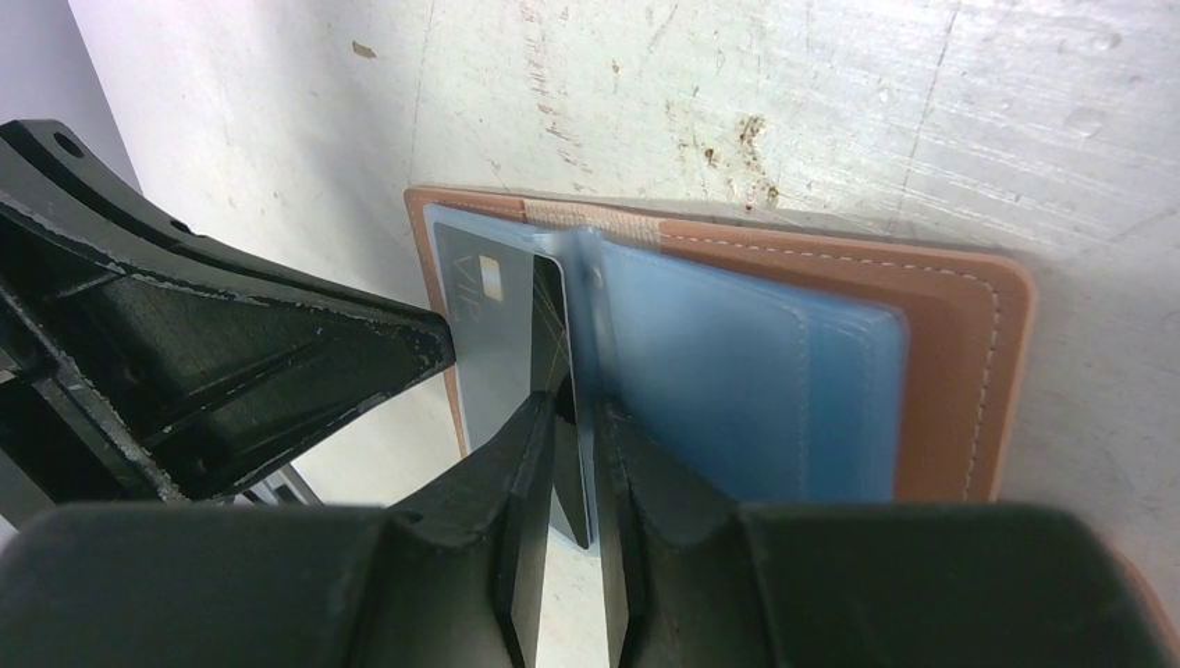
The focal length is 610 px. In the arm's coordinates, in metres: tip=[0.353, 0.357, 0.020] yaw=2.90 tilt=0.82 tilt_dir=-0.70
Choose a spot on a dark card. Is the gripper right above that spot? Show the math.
Dark card: at (501, 313)
Going straight down, the gripper lands at: (573, 407)
Error right in the image ≈ -0.027 m
Error up in the image ≈ 0.015 m
Image right, in the arm's axes = (cos(yaw), sin(yaw)) = (cos(2.90), sin(2.90)) = (-0.971, 0.239)
Image up, in the arm's axes = (-sin(yaw), cos(yaw)) = (-0.239, -0.971)
Move = error right × image right + error up × image up = -0.027 × (-0.971, 0.239) + 0.015 × (-0.239, -0.971) = (0.023, -0.021) m
New position = tip + move = (0.353, 0.357) + (0.023, -0.021) = (0.376, 0.336) m
Distance to move = √(0.023² + (-0.021)²) = 0.031 m
Lined up (within 0.02 m)? 0.031 ≥ 0.02, so no
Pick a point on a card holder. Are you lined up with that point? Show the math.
Card holder: at (959, 348)
Going straight down, the gripper lands at: (573, 407)
Error right in the image ≈ 0.072 m
Error up in the image ≈ 0.046 m
Image right, in the arm's axes = (cos(yaw), sin(yaw)) = (cos(2.90), sin(2.90)) = (-0.971, 0.239)
Image up, in the arm's axes = (-sin(yaw), cos(yaw)) = (-0.239, -0.971)
Move = error right × image right + error up × image up = 0.072 × (-0.971, 0.239) + 0.046 × (-0.239, -0.971) = (-0.081, -0.027) m
New position = tip + move = (0.353, 0.357) + (-0.081, -0.027) = (0.272, 0.330) m
Distance to move = √((-0.081)² + (-0.027)²) = 0.085 m
Lined up (within 0.02 m)? 0.085 ≥ 0.02, so no
